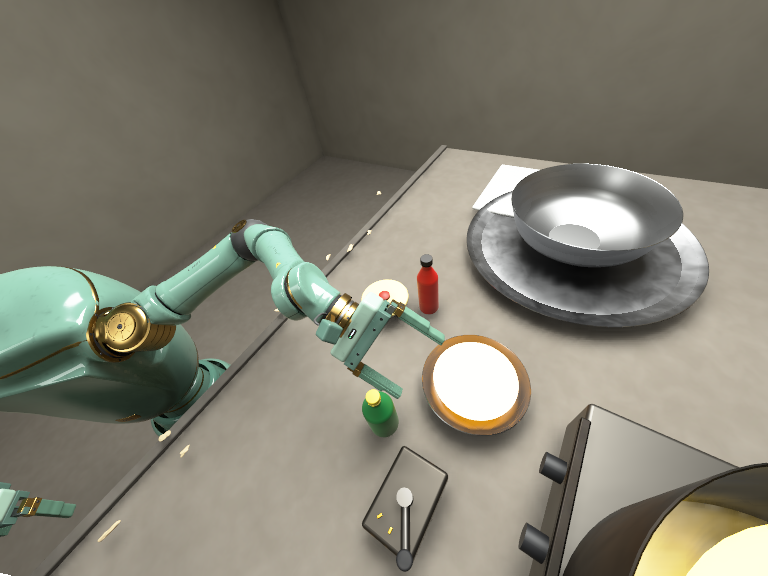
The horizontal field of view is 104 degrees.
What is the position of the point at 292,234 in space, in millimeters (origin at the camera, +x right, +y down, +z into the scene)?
(-794, -465, 2606)

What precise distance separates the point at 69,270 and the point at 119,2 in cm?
219.4

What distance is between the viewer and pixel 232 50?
2379 millimetres

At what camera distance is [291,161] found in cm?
318.7

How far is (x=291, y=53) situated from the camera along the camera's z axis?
2.796 meters

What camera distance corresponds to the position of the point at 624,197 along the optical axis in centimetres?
90.4

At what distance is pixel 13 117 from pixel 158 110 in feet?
2.380

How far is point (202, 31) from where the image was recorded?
2.177 metres

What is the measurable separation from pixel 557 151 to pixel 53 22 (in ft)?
10.288

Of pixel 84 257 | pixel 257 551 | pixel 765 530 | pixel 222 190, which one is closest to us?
pixel 765 530

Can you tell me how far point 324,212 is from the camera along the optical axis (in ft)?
9.039

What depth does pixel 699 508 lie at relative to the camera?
15.75 inches

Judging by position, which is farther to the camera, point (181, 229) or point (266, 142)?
point (266, 142)

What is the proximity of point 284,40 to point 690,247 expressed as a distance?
331.9 cm

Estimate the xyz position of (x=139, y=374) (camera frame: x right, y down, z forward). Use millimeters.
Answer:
(-604, 214, 741)

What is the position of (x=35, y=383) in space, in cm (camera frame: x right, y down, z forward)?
(-72.0, 19.7, 62.0)

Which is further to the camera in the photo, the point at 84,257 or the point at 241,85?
the point at 241,85

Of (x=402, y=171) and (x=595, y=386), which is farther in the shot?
(x=402, y=171)

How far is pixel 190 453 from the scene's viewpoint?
2.320 feet

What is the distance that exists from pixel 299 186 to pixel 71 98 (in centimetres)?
167.5

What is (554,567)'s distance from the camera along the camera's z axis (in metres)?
0.375

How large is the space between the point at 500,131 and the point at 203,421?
8.440 feet

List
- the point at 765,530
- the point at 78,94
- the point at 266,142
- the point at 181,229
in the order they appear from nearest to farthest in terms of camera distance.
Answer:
the point at 765,530 → the point at 78,94 → the point at 181,229 → the point at 266,142
